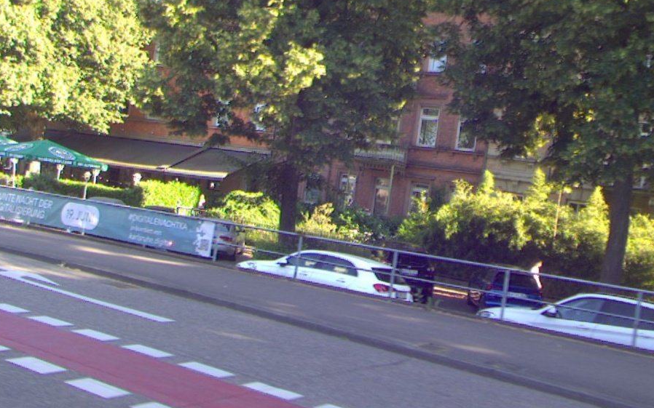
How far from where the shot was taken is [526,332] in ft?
34.6

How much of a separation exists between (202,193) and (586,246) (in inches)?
837

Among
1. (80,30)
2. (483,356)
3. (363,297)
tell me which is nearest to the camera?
(483,356)

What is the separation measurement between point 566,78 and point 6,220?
46.1ft

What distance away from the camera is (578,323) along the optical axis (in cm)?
1249

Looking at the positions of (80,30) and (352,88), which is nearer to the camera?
(352,88)

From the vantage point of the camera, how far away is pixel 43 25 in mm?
38960

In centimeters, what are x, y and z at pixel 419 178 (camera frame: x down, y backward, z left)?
(-122, -3574, -465)

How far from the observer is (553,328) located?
1267 cm

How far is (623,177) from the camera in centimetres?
1535

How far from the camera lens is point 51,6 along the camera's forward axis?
39140mm

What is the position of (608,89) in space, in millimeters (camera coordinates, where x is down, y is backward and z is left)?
(-2330, -15094, -5996)

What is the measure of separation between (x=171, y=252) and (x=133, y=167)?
27.0 m

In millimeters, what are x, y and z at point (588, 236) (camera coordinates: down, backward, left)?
(1092, -24822, -9159)

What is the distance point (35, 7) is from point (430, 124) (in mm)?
21954

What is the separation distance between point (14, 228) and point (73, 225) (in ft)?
5.58

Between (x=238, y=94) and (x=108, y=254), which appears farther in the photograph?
(x=238, y=94)

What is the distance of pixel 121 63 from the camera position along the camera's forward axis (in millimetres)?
41541

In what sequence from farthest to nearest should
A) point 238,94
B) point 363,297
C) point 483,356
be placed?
point 238,94
point 363,297
point 483,356

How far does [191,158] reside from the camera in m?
41.5

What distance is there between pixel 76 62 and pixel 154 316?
36665 millimetres

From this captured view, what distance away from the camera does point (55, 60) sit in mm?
40058

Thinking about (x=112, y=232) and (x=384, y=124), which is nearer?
(x=112, y=232)
